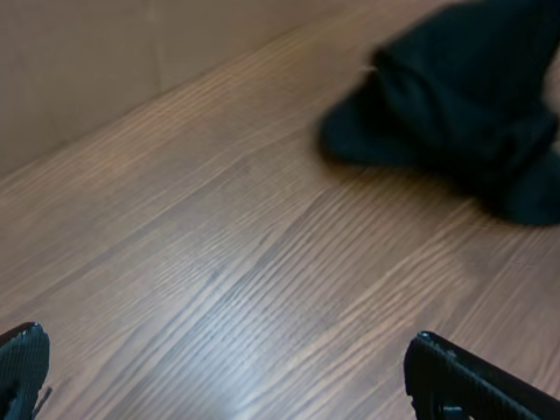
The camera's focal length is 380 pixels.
[INFO] camera-to-dark cloth seen at [447, 114] distance: 0.39 meters.
[INFO] end effector lateral offset to the dark cloth seen at [447, 114]: Right 0.22 meters.
